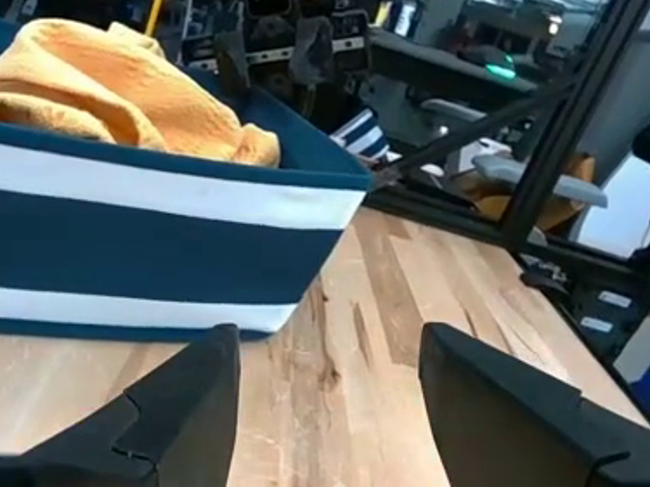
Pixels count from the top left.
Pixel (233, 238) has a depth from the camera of 30.6 centimetres.
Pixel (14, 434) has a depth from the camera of 24.1 centimetres.
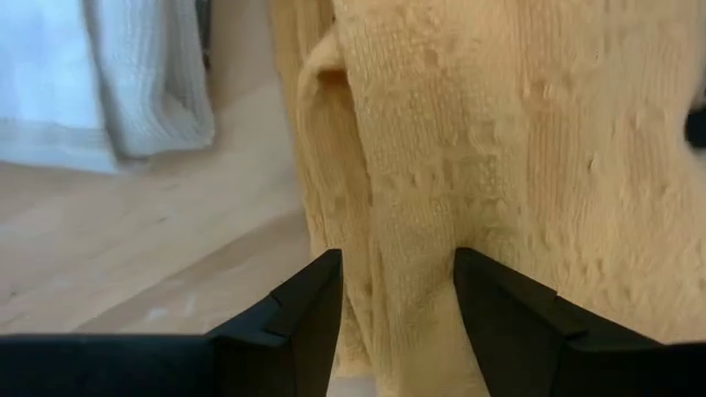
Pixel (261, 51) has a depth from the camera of 13.1 centimetres.
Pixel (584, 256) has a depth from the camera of 11.8 centimetres.
